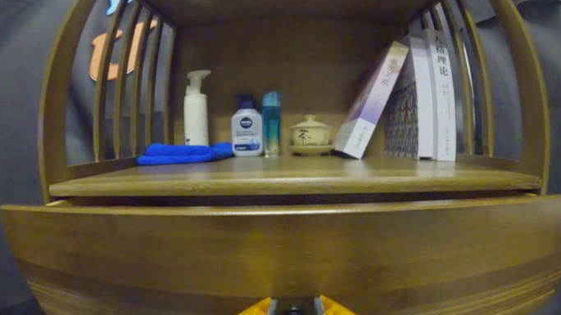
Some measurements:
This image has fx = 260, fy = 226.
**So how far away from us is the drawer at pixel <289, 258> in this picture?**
0.137 m.

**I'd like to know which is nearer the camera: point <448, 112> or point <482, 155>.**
Point <482, 155>.

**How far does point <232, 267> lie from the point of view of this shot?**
0.139 m.

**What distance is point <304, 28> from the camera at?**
0.536 m.

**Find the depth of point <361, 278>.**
0.136 m.

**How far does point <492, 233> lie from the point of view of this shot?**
0.131 m.

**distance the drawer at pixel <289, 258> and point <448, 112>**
0.379 m.

